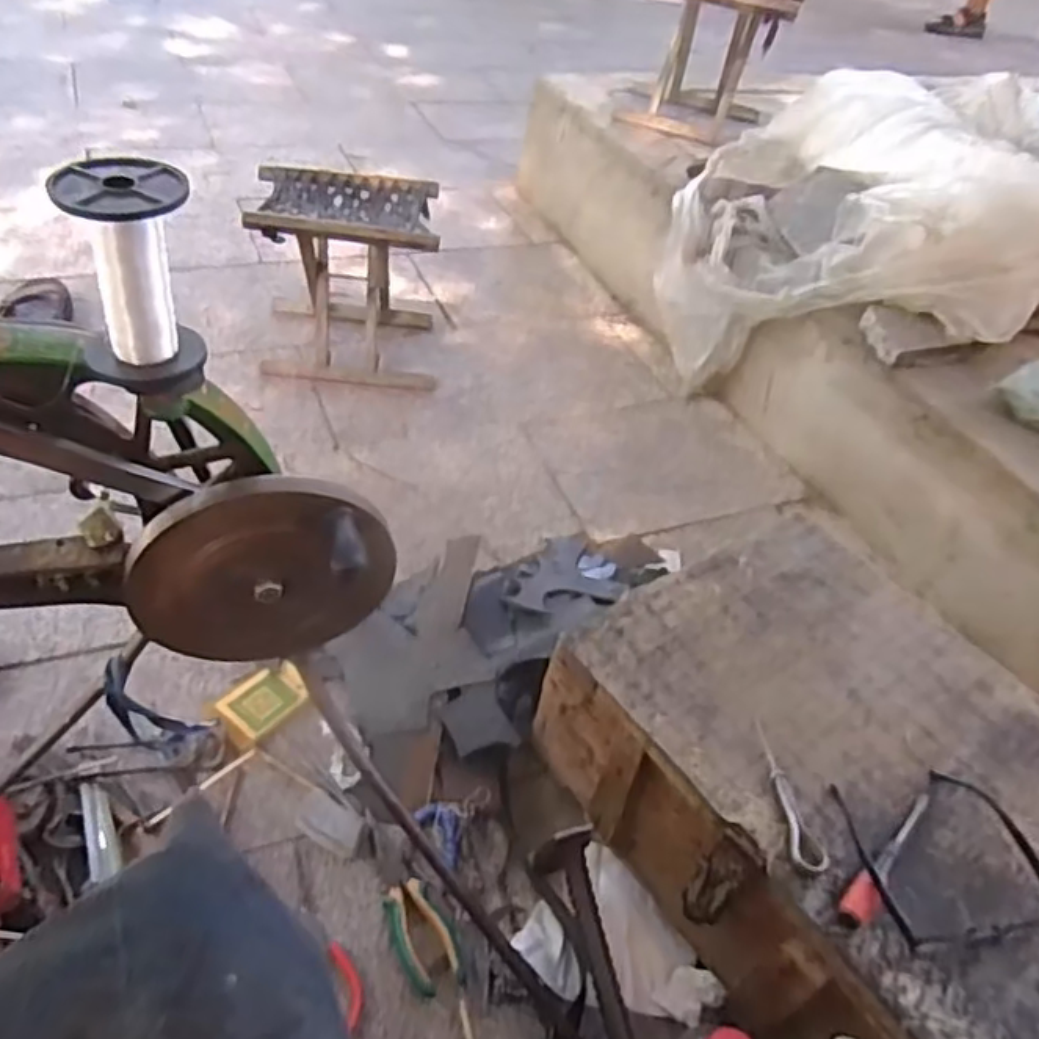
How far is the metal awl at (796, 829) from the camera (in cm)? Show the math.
Edges: (755, 724), (829, 867)
True span across the view ≈ 13.7 cm
Apparent span = √((829 − 755)² + (867 − 724)²) = 161 px
Focal length ≈ 870 px
Distance from the camera = focal length × true span ÷ apparent span = 870 × 13.7 ÷ 161 = 74.0 cm
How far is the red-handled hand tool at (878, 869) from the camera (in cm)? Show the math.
Edges: (922, 791), (852, 930)
True span across the view ≈ 12.8 cm
Apparent span = √((922 − 852)² + (930 − 791)²) = 156 px
Distance from the camera = focal length × true span ÷ apparent span = 870 × 12.8 ÷ 156 = 71.4 cm
